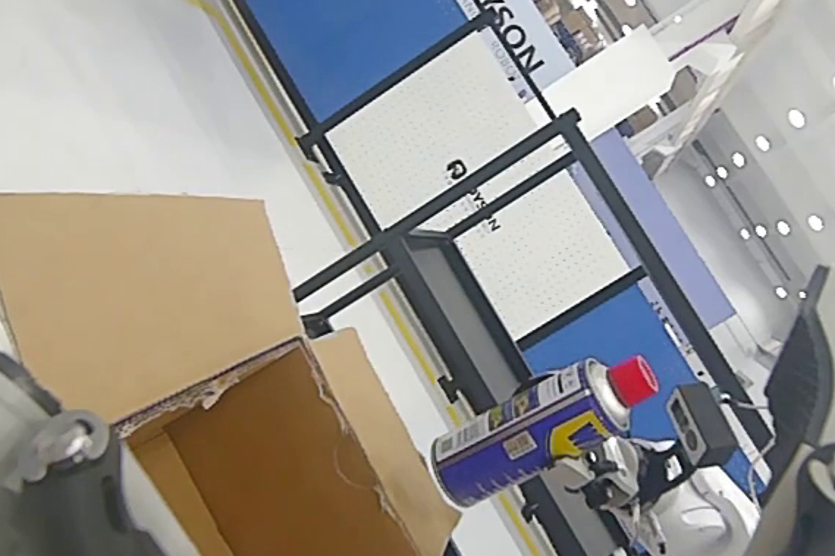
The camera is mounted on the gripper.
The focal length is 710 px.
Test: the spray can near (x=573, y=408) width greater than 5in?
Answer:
nope
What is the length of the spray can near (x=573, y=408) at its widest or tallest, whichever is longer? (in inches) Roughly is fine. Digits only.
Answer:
8
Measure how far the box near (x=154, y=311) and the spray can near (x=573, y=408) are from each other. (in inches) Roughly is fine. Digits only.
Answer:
12
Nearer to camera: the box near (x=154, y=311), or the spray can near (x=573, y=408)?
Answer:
box
